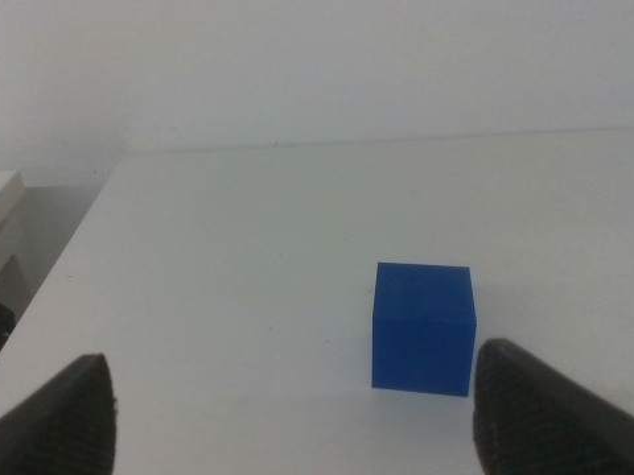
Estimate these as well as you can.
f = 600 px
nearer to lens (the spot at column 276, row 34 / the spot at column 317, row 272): the spot at column 317, row 272
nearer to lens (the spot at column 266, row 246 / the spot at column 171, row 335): the spot at column 171, row 335
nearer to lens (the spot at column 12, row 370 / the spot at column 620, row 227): the spot at column 12, row 370
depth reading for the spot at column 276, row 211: 0.52 m
